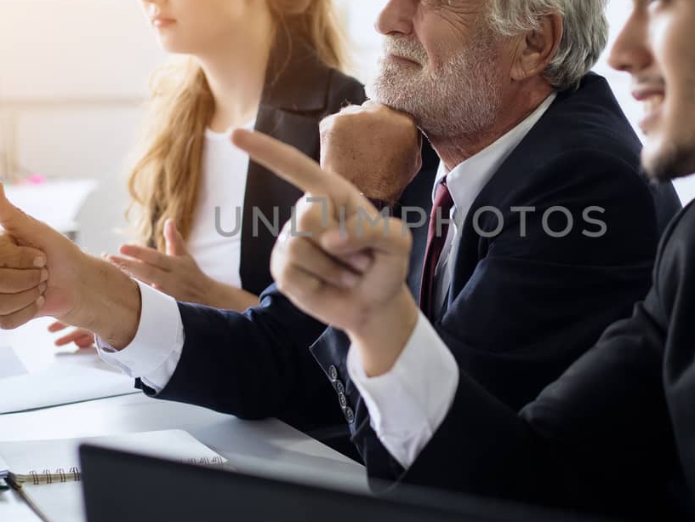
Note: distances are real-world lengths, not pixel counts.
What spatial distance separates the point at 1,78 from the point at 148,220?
6.30ft

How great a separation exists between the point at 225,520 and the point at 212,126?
6.71ft

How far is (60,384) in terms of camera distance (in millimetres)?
1730

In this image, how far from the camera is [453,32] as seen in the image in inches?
70.0

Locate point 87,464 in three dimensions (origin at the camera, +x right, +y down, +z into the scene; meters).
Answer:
(-0.14, 0.11, 0.69)

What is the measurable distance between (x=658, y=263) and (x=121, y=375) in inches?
32.7

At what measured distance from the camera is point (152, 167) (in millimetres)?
2593

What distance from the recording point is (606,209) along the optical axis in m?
1.58

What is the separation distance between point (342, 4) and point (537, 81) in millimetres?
3168

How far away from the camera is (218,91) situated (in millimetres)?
2640

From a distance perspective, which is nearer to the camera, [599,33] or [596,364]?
[596,364]

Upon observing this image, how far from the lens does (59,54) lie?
4366mm

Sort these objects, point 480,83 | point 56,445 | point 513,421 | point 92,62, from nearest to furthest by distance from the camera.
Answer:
point 513,421 < point 56,445 < point 480,83 < point 92,62

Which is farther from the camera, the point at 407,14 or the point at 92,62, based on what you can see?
the point at 92,62

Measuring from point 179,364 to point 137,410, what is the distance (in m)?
0.08

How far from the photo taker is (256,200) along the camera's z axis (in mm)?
2411

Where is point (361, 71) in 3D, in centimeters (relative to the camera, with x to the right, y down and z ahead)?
(5, -62, 413)

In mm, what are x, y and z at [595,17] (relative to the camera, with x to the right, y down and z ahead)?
(356, -350, 1801)

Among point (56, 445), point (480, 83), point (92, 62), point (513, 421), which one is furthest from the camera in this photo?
point (92, 62)

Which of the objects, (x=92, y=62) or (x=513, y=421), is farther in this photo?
(x=92, y=62)

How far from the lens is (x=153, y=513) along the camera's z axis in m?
0.68

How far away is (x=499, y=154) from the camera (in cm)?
175

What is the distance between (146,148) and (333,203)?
5.37 feet
